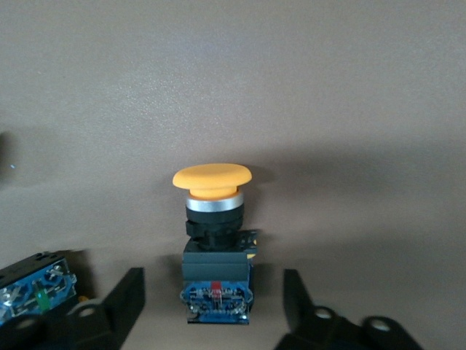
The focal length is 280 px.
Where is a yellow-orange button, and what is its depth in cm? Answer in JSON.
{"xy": [214, 181], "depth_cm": 13.1}
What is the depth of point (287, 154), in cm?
15.6
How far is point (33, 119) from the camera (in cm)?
16.7
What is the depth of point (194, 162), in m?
0.161
